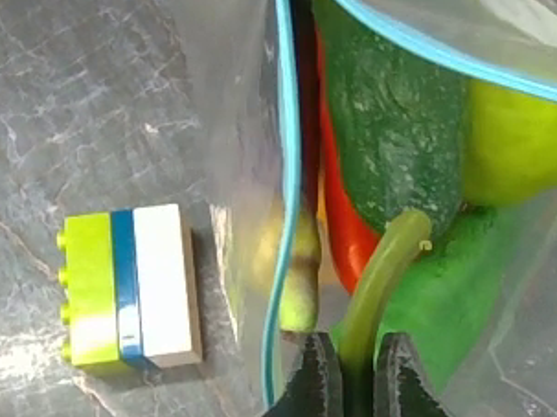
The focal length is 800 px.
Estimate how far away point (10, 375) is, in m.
0.34
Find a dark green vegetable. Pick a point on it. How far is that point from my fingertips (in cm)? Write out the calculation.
Where the fingertips would meet: pixel (364, 347), depth ≈ 15.0 cm
Dark green vegetable: pixel (396, 98), depth ≈ 15.3 cm
Ahead = object depth - fingertip depth = 15.3 - 15.0 = 0.3 cm
Right of the fingertips ≈ 0.6 cm
Down from the fingertips ≈ -4.7 cm
Total distance = √(ahead² + right² + down²) = √(0.3² + 0.6² + (-4.7)²) = 4.7 cm
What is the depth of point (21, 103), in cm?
38.1
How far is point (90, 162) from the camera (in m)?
0.37
